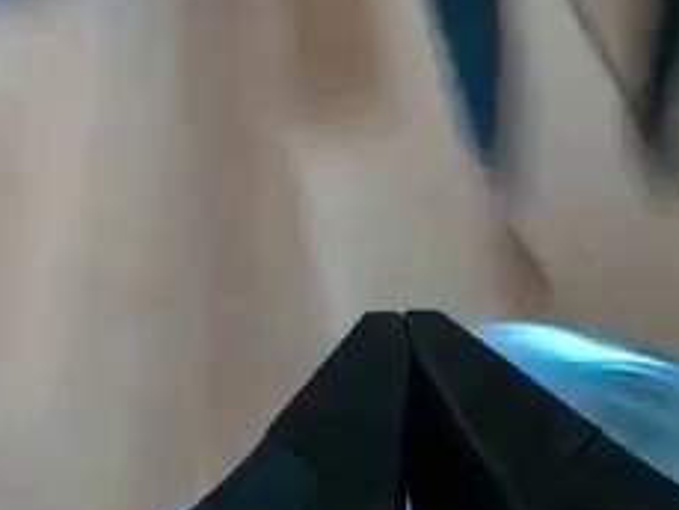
Of point (x=60, y=51) and point (x=140, y=443), the more remote from the camera is point (x=60, y=51).
The range offset of point (x=99, y=161) beyond point (x=594, y=48) is fifty-nine millimetres.
The depth of point (x=449, y=134) is two hundred fifty millimetres.
